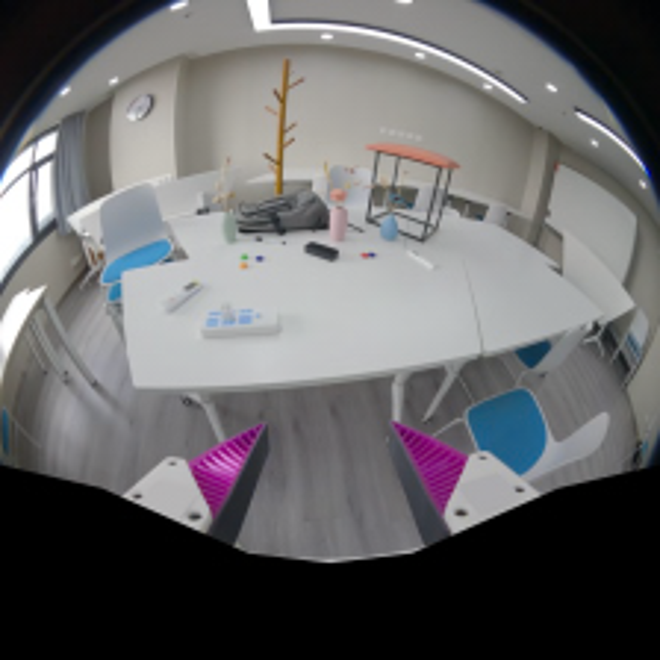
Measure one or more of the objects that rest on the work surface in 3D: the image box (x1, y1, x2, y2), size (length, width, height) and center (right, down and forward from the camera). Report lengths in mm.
white power strip: [200, 306, 280, 339], [208, 78, 62], [-235, -28, 651] mm

